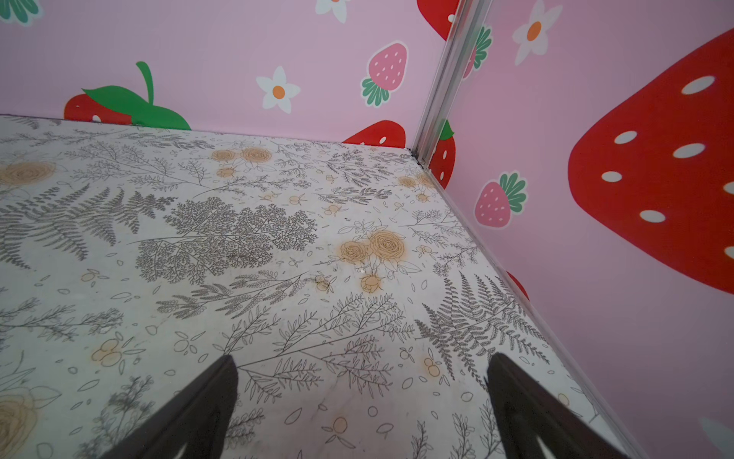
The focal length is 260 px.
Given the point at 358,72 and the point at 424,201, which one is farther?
the point at 358,72

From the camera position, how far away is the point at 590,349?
0.836 ft

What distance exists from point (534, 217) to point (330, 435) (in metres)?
0.304

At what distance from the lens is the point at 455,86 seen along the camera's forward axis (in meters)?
0.440

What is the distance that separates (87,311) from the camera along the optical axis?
17.6 cm

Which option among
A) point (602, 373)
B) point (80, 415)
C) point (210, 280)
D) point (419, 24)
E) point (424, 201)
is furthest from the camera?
point (419, 24)

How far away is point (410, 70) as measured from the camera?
1.431 feet

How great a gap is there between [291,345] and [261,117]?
1.169 feet

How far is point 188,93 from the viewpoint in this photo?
0.375 metres

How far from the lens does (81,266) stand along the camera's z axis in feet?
0.649

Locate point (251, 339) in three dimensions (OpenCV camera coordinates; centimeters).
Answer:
(-8.0, 7.9, 18.5)

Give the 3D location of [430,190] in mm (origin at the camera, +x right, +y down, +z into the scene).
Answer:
(102, -46, 387)

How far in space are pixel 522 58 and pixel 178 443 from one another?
43.5 centimetres

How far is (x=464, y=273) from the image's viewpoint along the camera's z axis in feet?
0.909

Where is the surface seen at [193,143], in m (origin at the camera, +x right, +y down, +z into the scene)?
(-0.229, -0.101, 0.348)

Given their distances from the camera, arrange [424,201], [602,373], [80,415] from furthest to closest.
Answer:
[424,201], [602,373], [80,415]

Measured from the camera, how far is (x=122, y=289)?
19.2cm

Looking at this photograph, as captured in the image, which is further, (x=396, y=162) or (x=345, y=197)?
(x=396, y=162)

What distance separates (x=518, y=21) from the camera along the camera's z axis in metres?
0.328

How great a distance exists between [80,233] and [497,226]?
1.492ft

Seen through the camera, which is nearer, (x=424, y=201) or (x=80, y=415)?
(x=80, y=415)

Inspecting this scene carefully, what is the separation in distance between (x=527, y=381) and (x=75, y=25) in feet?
1.724

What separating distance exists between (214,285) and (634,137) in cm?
37.6
